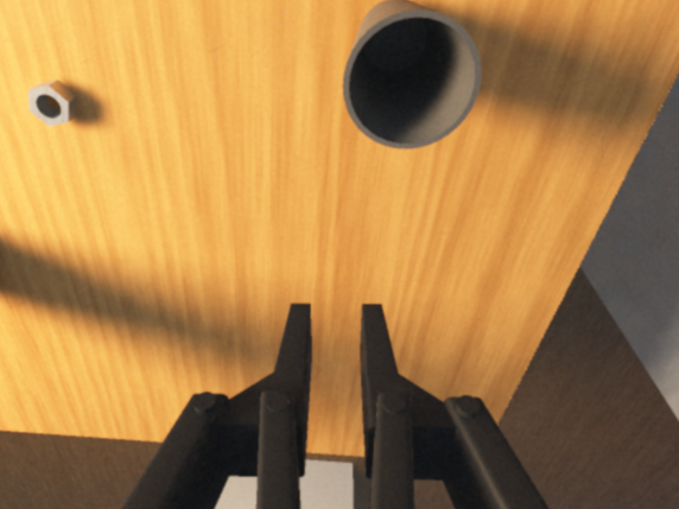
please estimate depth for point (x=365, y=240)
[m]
around 0.398 m

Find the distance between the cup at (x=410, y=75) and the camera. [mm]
around 301 mm

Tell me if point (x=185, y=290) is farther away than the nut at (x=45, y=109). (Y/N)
Y

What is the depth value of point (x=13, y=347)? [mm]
around 481 mm

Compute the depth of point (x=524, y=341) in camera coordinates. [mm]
around 469 mm

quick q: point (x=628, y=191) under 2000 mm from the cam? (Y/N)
Y

